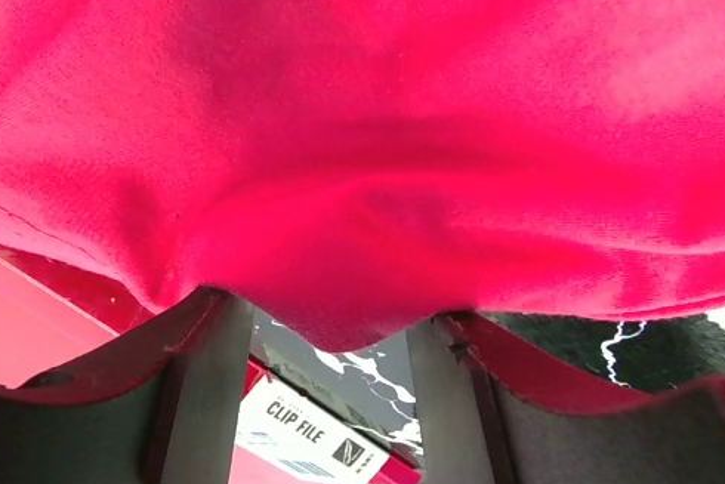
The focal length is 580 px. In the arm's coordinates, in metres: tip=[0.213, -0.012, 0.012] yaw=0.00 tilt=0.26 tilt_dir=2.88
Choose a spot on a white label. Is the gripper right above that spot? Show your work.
White label: at (292, 432)
Going straight down, the gripper lands at: (333, 261)
Gap right in the image ≈ -0.014 m
Gap up in the image ≈ -0.102 m
Image right, in the arm's axes = (cos(yaw), sin(yaw)) = (cos(0.00), sin(0.00)) = (1.000, 0.000)
Image up, in the arm's axes = (-sin(yaw), cos(yaw)) = (0.000, 1.000)
Move = gap right · image right + gap up · image up = -0.014 · (1.000, 0.000) + (-0.102) · (0.000, 1.000) = (-0.014, -0.102) m
Goal = tip + move = (0.213, -0.012) + (-0.014, -0.102) = (0.199, -0.114) m
Length of the move = √((-0.014)² + (-0.102)²) = 0.103 m
Lined up (within 0.02 m)? 0.103 ≥ 0.02, so no
